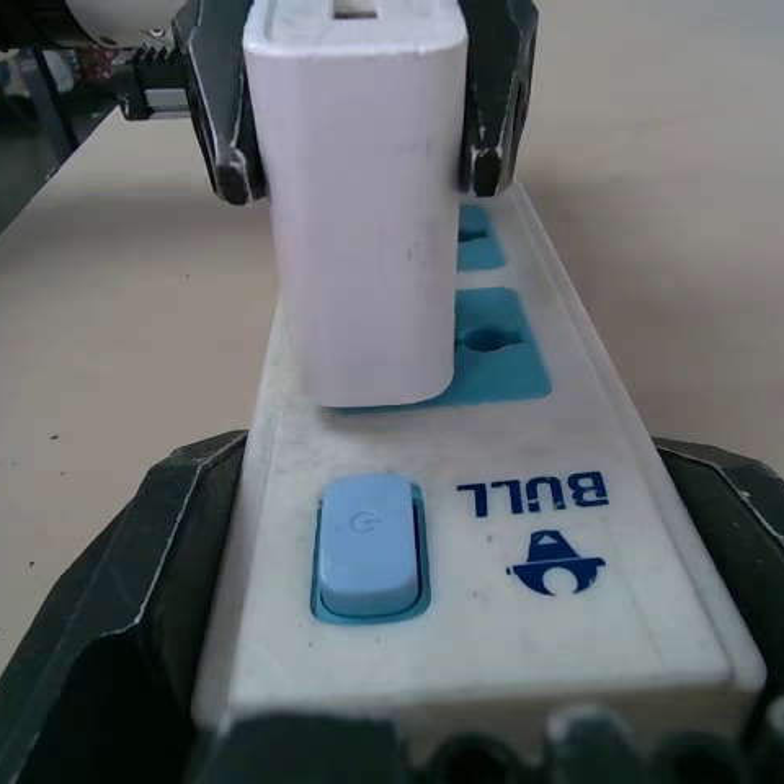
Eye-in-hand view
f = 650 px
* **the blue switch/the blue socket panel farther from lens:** the blue socket panel
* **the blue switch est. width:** 0.012 metres
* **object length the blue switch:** 0.017 metres
